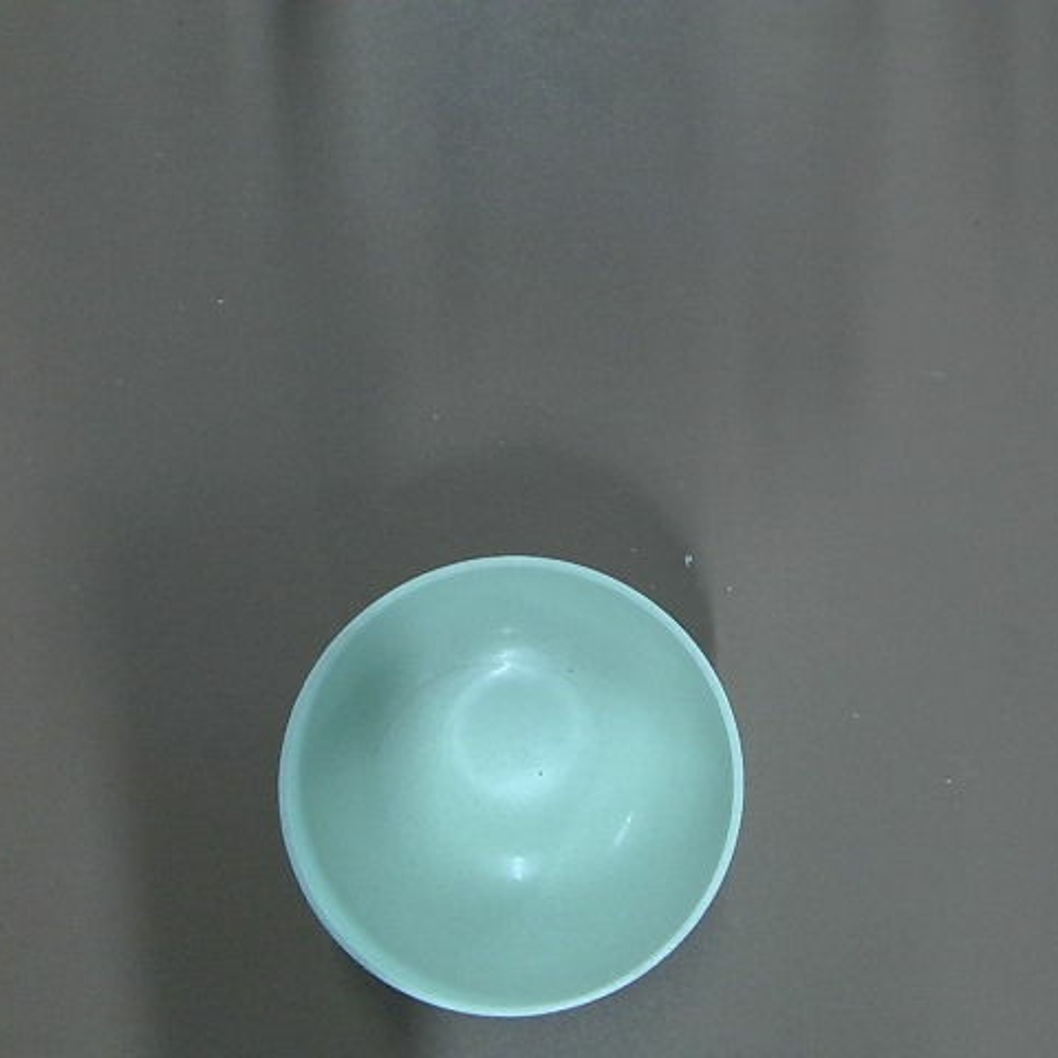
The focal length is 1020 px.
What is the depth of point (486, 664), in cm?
34.7
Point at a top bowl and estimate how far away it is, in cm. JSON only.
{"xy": [512, 772], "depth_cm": 35.1}
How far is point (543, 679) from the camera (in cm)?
34.8
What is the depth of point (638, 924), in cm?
31.4
